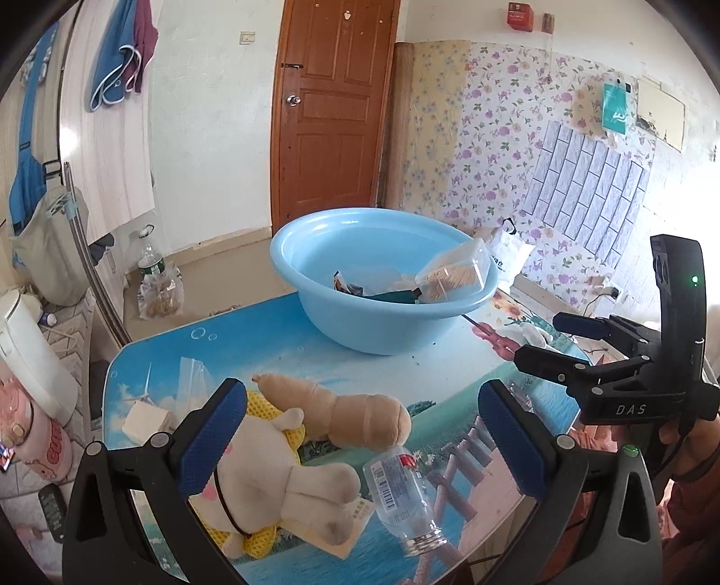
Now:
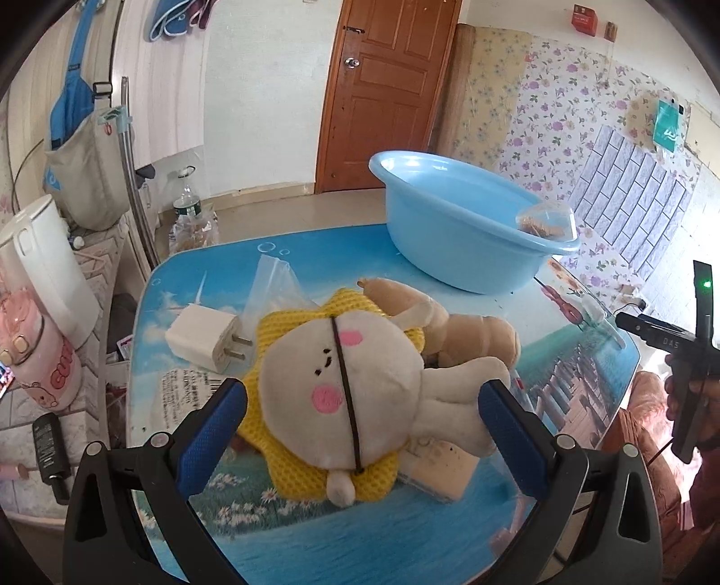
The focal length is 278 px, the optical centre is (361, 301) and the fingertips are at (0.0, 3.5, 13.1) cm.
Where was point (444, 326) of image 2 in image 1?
[329, 412]
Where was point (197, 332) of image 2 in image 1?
[143, 428]
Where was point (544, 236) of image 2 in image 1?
[450, 290]
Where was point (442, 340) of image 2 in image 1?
[327, 425]
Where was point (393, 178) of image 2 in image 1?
[286, 268]
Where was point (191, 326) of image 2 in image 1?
[139, 423]
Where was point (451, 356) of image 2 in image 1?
[336, 438]
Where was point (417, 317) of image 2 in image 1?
[288, 422]
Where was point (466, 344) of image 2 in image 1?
[349, 428]
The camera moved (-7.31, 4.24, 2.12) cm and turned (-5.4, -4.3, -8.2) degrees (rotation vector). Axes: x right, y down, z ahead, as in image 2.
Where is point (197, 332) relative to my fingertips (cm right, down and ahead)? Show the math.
In image 1: (143, 428)
Lens distortion: too large to triangulate
Estimated depth ≈ 15.9 cm
Right of the camera ≈ -10.8 cm
Down from the camera ≈ 2.1 cm
Offset = (right, down, depth) - fingertips = (-10.8, 2.1, 15.9) - (0.0, 3.5, 13.1) = (-10.8, -1.4, 2.8) cm
Between the fingers? no
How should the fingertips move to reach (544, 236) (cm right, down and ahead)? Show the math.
In image 1: (450, 290)
Lens distortion: too large to triangulate
Estimated depth ≈ 21.6 cm
Right of the camera ≈ 17.4 cm
Down from the camera ≈ -6.2 cm
Offset = (right, down, depth) - fingertips = (17.4, -6.2, 21.6) - (0.0, 3.5, 13.1) = (17.4, -9.7, 8.5) cm
Between the fingers? no
